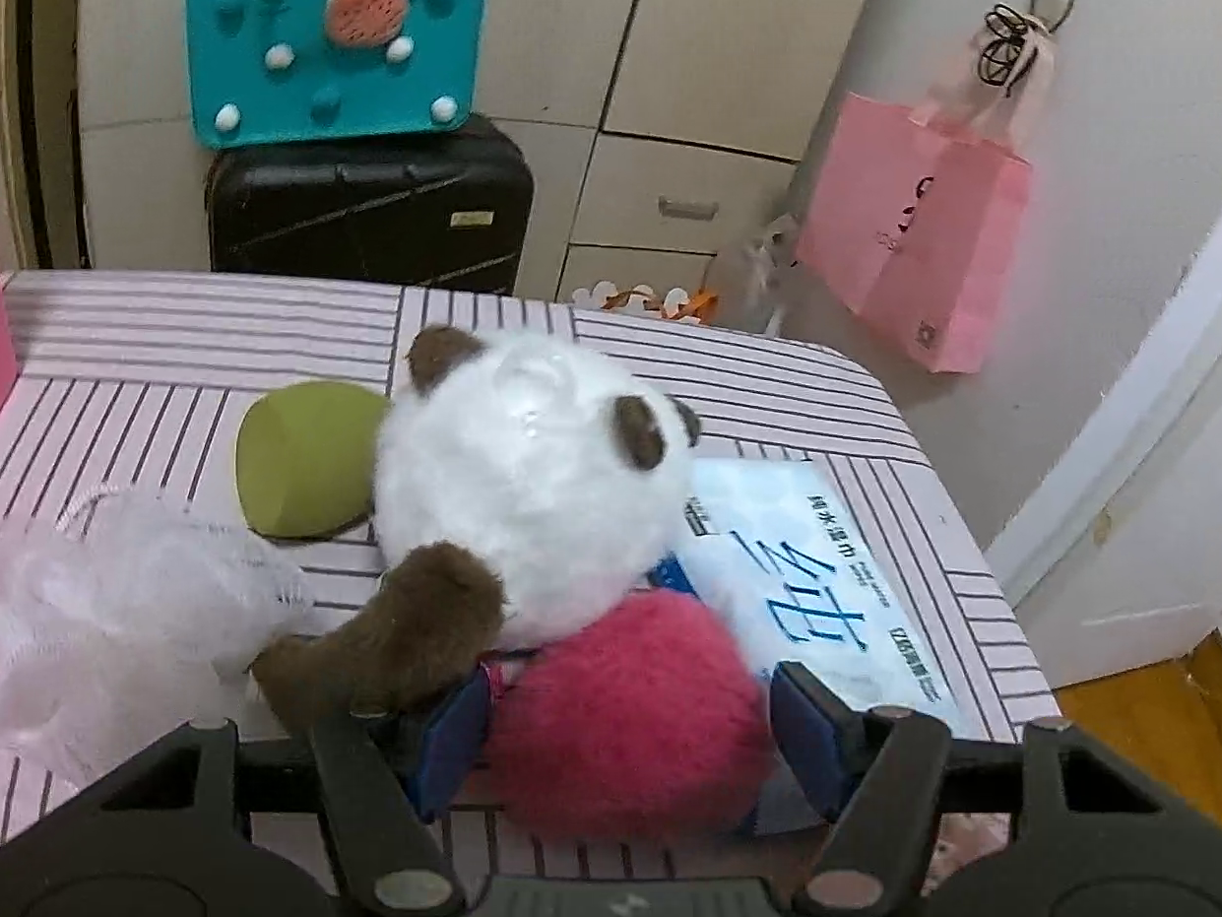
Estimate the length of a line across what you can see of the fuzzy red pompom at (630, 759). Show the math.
Real size ≈ 4.7 cm
Edges: (607, 614), (643, 839)
Size in the image = √((643 − 607)² + (839 − 614)²) = 228 px
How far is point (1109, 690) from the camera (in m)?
1.143
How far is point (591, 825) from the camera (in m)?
0.134
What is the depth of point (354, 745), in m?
0.088
